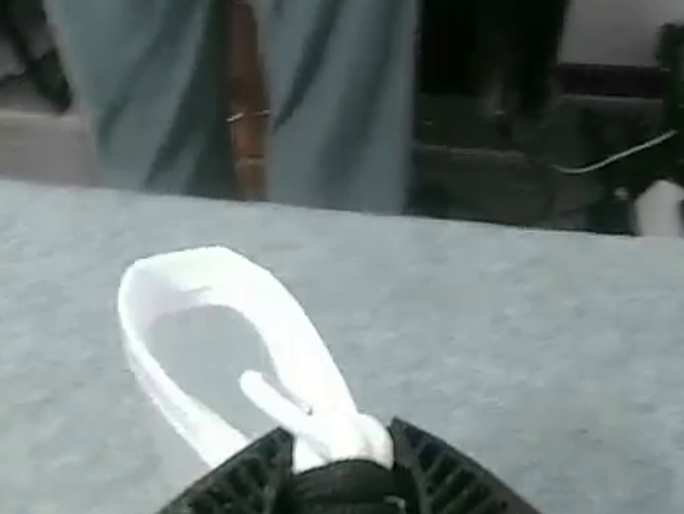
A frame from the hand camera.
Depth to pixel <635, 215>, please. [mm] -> 1284 mm
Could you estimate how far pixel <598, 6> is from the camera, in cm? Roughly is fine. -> 161 cm
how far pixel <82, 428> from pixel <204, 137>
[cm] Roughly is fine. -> 65 cm
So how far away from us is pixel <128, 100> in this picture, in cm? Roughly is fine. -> 100 cm
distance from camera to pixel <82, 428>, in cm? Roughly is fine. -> 46 cm
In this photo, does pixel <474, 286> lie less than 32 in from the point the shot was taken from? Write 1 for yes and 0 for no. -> 1
